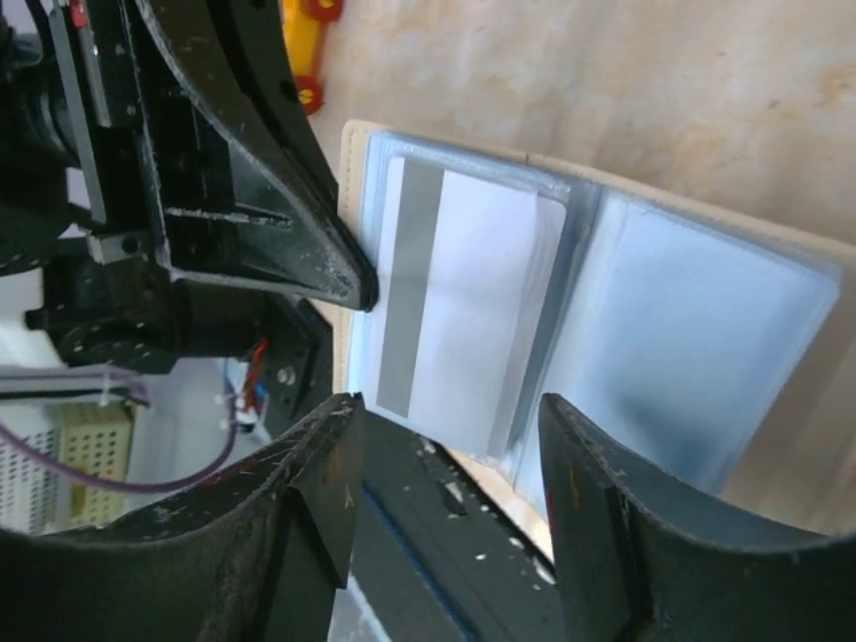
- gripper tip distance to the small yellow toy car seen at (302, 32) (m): 0.353
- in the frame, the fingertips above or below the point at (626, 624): above
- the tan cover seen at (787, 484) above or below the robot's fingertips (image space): below
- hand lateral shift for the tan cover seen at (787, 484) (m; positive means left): -0.107
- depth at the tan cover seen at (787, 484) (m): 0.182
